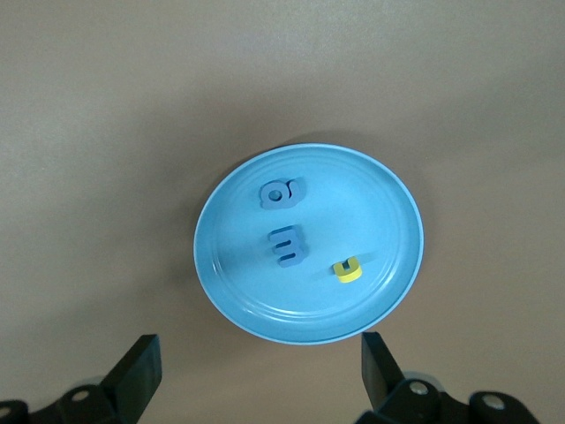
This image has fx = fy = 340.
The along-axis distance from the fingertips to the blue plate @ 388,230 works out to 14.8 centimetres.
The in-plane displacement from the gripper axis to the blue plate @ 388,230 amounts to 10.6 centimetres to the right and 2.8 centimetres up.
